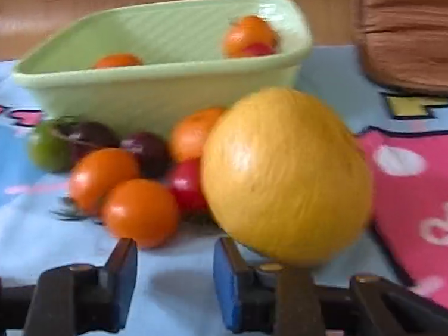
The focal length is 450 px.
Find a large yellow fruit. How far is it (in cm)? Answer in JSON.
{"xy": [285, 173], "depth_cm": 13.5}
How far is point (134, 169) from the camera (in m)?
0.21
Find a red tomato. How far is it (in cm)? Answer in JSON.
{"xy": [185, 176], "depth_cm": 19.2}
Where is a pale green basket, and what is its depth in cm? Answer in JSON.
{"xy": [185, 74], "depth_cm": 21.3}
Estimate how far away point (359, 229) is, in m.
0.14
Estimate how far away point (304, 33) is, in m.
0.24
